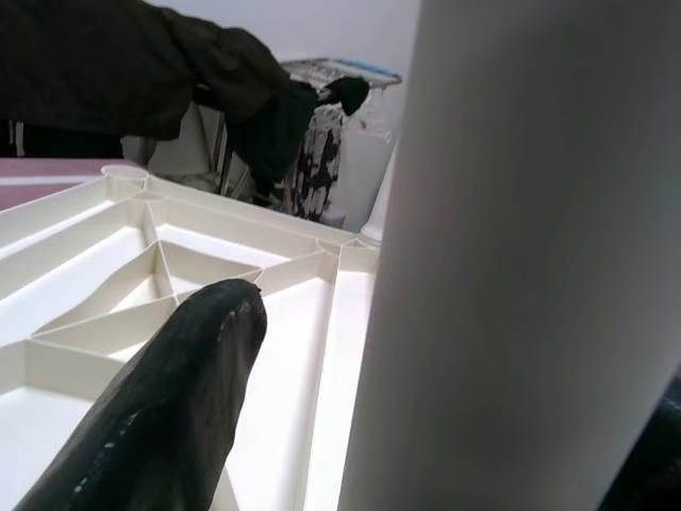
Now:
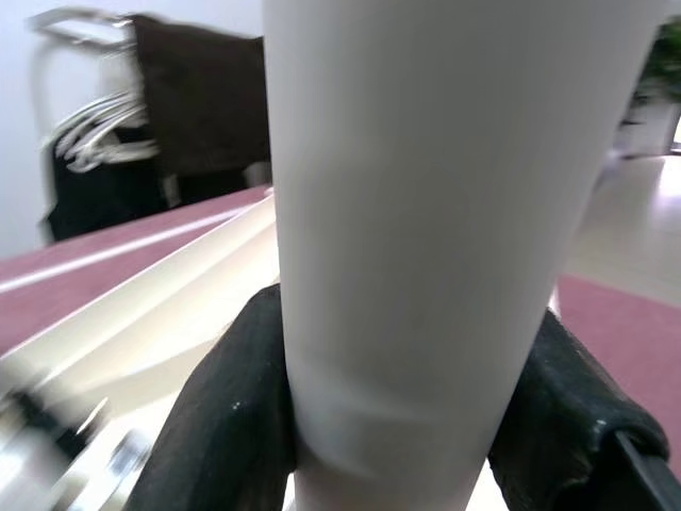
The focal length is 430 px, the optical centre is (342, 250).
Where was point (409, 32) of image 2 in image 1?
out of view
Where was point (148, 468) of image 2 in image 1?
out of view
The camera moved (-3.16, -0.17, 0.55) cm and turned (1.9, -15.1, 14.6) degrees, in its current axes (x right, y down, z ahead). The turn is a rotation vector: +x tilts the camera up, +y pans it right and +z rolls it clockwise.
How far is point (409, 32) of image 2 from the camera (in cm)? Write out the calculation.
Match in image 1: out of view, so can't triangulate
Depth ≈ 4.2 cm
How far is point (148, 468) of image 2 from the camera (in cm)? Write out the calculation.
Match in image 1: out of view, so can't triangulate
Depth ≈ 5.2 cm
